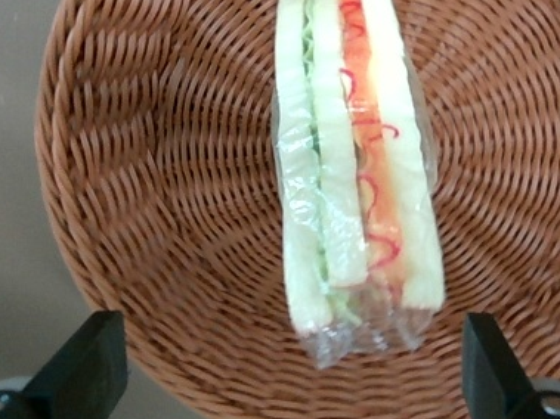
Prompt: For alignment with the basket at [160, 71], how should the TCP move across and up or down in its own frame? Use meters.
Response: left by 0.075 meters, up by 0.064 meters

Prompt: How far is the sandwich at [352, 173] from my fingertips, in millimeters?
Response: 52 millimeters

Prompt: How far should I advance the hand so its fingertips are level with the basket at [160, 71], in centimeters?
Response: 12.7 centimeters

